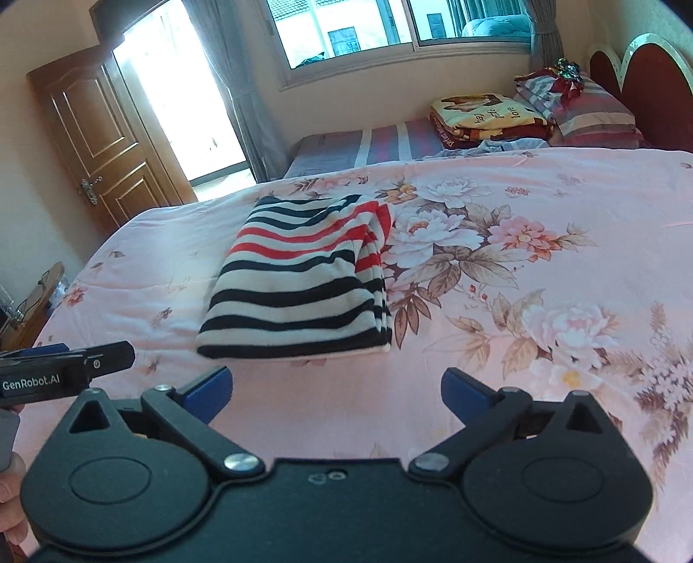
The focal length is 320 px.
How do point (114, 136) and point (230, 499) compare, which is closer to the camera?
point (230, 499)
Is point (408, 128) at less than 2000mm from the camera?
yep
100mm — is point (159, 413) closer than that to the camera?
yep
